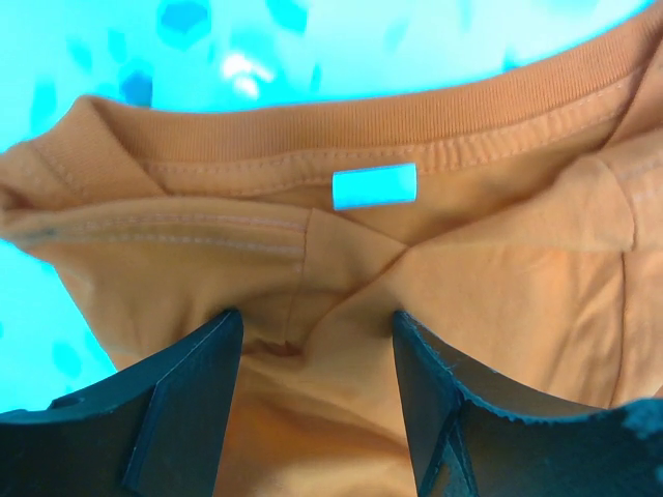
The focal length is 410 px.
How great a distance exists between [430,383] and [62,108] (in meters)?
0.133

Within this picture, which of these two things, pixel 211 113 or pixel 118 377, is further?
pixel 211 113

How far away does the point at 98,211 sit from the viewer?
0.126 meters

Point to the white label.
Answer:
(375, 186)

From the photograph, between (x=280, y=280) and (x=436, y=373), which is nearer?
(x=436, y=373)

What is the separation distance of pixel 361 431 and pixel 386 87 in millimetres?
132

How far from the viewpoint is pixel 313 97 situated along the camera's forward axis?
0.416 ft

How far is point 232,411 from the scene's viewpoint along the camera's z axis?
0.511 feet

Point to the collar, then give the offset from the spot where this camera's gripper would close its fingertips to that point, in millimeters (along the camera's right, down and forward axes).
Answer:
(414, 109), offset (33, -70, -19)

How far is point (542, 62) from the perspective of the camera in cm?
12.7

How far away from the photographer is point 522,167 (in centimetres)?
13.8

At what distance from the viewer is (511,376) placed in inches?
6.33

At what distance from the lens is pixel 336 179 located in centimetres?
13.0

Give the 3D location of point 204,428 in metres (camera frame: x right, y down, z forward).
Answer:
(-0.035, 0.046, 0.105)

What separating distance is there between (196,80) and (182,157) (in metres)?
0.024

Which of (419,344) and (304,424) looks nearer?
(419,344)

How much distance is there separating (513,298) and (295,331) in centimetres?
8.3

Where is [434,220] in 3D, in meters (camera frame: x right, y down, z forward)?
(0.034, -0.011, 0.143)

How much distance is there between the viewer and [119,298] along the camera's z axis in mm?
137
